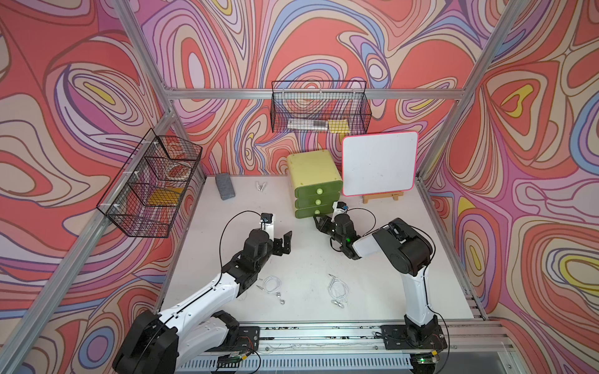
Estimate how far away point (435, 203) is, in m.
1.154
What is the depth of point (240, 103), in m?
0.960
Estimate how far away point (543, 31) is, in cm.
62.9
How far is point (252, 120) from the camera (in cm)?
101.6
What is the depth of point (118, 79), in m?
0.699
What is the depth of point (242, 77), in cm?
88.4
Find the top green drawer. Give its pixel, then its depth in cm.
(321, 189), 90.5 cm
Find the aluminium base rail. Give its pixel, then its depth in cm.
(286, 347), 73.7 cm
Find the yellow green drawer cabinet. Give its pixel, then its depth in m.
(314, 175), 0.930 m
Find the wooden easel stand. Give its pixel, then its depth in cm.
(396, 195), 108.6 cm
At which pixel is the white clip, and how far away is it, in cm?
(260, 187), 114.3 cm
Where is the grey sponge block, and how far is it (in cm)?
(226, 190), 114.1 cm
